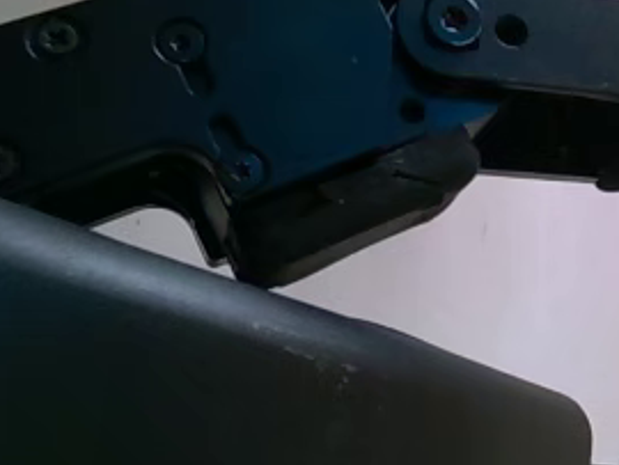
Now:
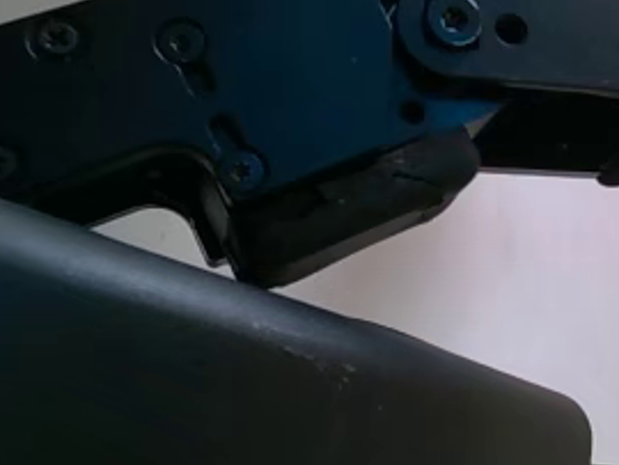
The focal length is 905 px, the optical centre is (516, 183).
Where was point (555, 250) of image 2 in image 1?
[533, 237]
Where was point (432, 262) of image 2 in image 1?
[408, 248]
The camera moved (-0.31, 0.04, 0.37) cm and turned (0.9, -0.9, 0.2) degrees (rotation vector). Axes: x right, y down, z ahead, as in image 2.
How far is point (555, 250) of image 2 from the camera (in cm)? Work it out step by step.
In image 1: (533, 237)
Lens distortion: small
With the camera's turn undone = (533, 237) rotated by (-0.9, 0.9, -0.2) degrees = (547, 251)
Parallax in x = 547 − 555 = -8 px, too small to triangulate
Depth ≈ 34.5 cm
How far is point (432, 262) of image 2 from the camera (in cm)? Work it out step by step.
In image 1: (408, 248)
Lens distortion: small
With the camera's turn undone = (408, 248) rotated by (-0.9, 0.9, -0.2) degrees = (423, 263)
Parallax in x = 423 − 432 = -9 px, too small to triangulate
Depth ≈ 27.5 cm
